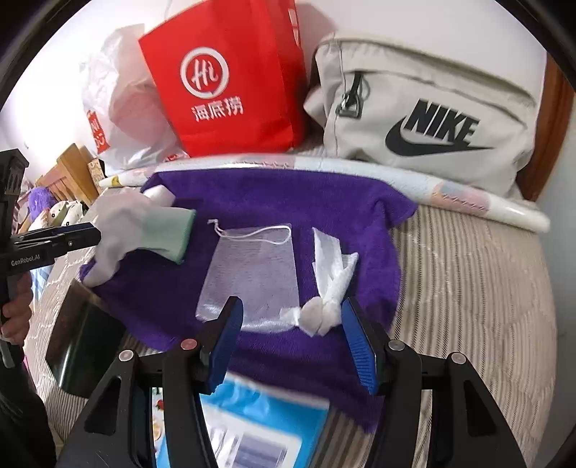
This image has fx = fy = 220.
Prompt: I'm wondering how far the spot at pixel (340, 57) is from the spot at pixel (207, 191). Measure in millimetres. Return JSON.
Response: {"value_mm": 249}

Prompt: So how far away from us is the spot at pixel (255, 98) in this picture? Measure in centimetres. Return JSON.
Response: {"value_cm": 25.3}

